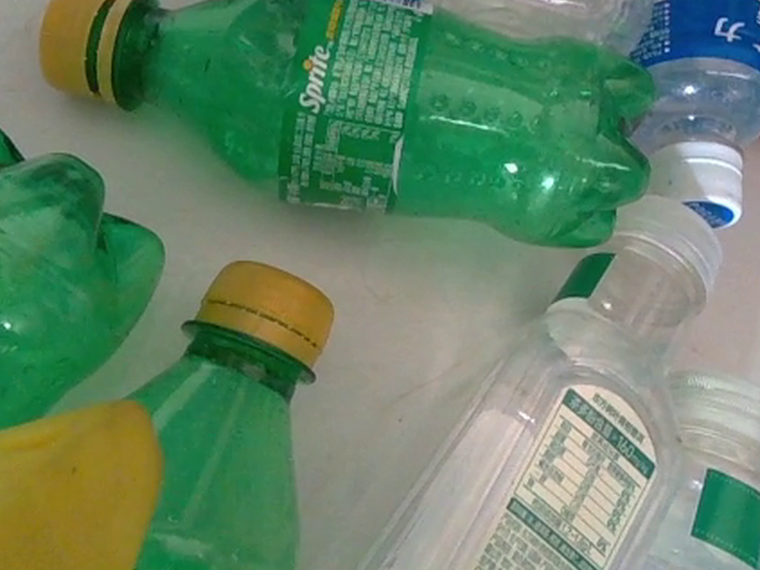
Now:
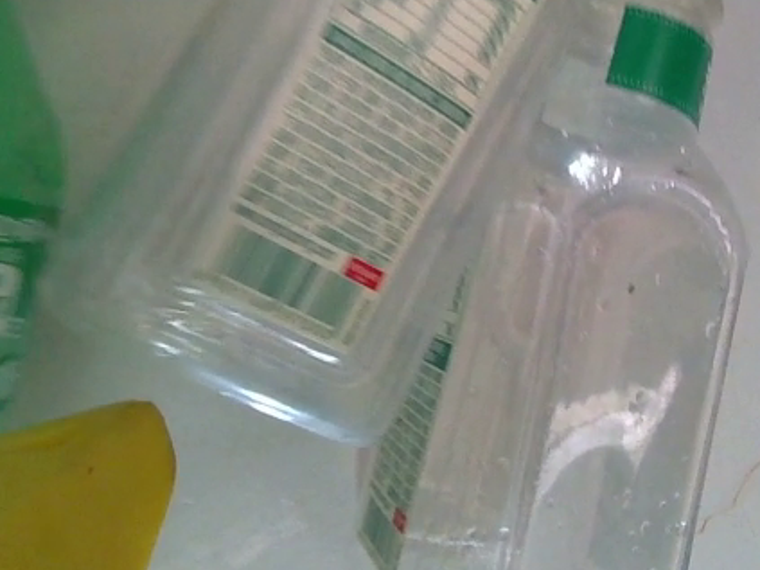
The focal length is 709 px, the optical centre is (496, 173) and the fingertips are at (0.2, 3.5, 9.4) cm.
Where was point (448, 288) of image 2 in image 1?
out of view
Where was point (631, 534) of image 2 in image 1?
out of view
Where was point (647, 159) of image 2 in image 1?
out of view
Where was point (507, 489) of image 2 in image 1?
out of view
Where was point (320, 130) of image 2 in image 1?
out of view
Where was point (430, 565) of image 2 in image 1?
out of view
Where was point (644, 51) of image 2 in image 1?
[722, 512]
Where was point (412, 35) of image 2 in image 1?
[564, 506]
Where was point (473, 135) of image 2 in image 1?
out of view
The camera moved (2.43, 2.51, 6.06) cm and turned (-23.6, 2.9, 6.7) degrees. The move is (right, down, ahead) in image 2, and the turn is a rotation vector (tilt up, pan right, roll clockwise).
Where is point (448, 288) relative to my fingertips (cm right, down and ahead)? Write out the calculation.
In image 1: out of view, so can't triangulate
Estimated depth ≈ 11.8 cm
Right of the camera = (x - centre x) × depth / focal length = (448 - 496) × 11.8 / 709 = -0.8 cm
Down from the camera = (y - centre y) × depth / focal length = (288 - 173) × 11.8 / 709 = 1.9 cm
From the fingertips = (right, down, depth) - fingertips = (-0.8, 1.9, 11.8) - (0.2, 3.5, 9.4) = (-1.0, -1.6, 2.4) cm
If I closed now, would that point be between the fingertips? no
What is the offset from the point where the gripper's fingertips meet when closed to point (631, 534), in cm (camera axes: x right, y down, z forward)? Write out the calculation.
In image 1: out of view, so can't triangulate
Estimated depth ≈ 15.8 cm
Right of the camera = (x - centre x) × depth / focal length = (631 - 496) × 15.8 / 709 = 3.0 cm
Down from the camera = (y - centre y) × depth / focal length = (534 - 173) × 15.8 / 709 = 8.0 cm
From the fingertips = (right, down, depth) - fingertips = (3.0, 8.0, 15.8) - (0.2, 3.5, 9.4) = (2.8, 4.5, 6.4) cm
If I closed now, would that point be between the fingertips? no
